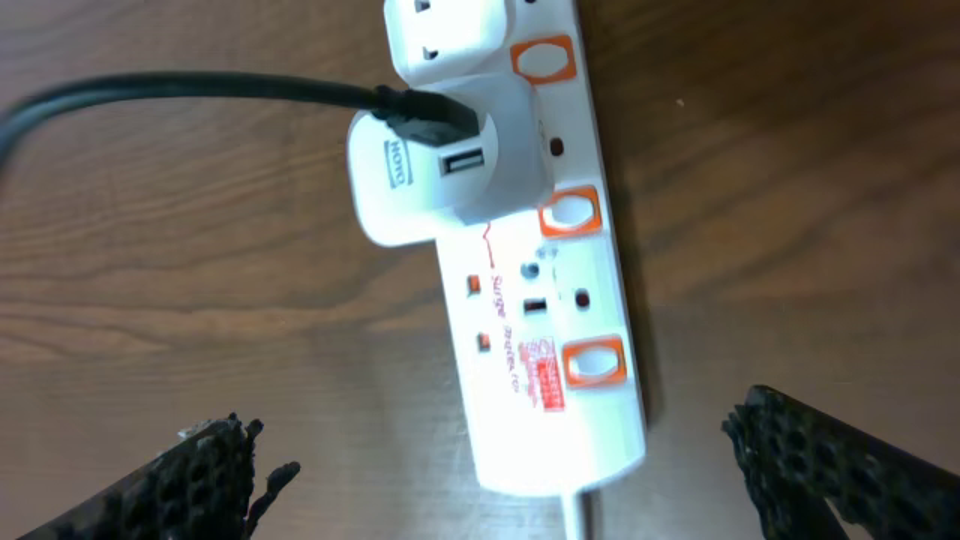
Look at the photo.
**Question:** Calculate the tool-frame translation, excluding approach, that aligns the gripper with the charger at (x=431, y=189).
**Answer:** Left by 14 mm, up by 30 mm

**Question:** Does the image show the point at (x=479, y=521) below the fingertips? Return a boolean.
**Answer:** True

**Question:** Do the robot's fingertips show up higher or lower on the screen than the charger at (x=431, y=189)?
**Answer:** Lower

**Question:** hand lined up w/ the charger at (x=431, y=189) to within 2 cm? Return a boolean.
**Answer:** False

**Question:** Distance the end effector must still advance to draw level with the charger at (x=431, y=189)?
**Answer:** ~77 mm

